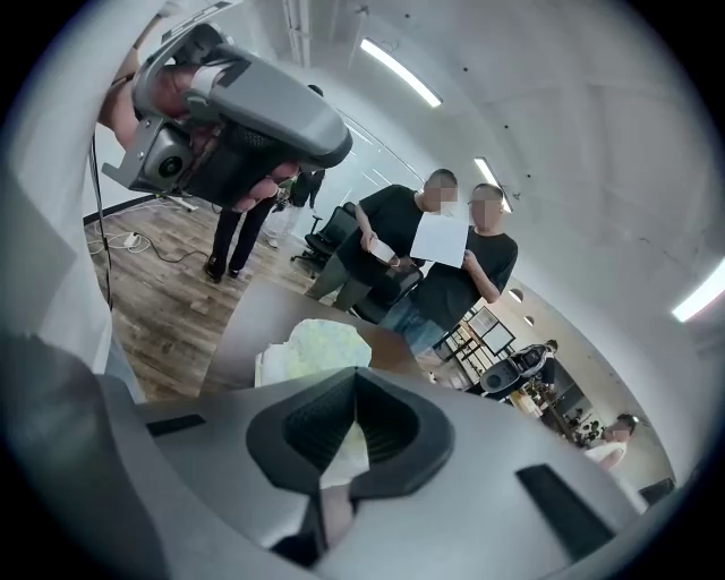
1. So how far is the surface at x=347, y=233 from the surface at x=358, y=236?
1.53m
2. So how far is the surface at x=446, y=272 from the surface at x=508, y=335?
2.37m
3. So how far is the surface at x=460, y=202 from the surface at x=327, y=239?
3.13m
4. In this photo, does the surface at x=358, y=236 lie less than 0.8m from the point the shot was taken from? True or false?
False
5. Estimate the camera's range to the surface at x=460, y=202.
3.37m
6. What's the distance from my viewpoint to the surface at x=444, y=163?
2.93m
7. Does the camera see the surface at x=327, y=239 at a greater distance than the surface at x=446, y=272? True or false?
True
